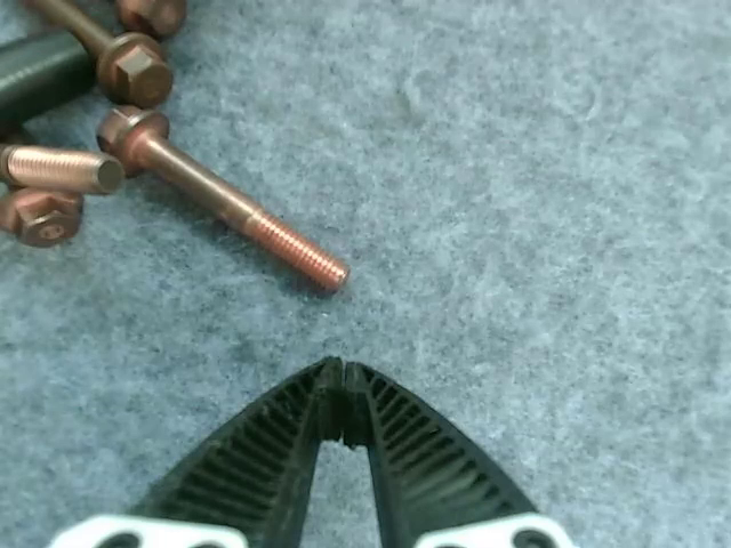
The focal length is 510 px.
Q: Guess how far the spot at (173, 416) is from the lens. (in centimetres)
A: It's about 13.5 centimetres away.
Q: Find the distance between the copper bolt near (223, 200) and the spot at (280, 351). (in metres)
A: approx 0.043 metres
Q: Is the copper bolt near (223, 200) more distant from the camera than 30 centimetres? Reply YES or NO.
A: NO
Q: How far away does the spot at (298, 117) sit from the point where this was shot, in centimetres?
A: 14.9 centimetres.
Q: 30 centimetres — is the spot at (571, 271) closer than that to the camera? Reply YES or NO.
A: YES
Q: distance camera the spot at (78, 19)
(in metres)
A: 0.140 metres or so.
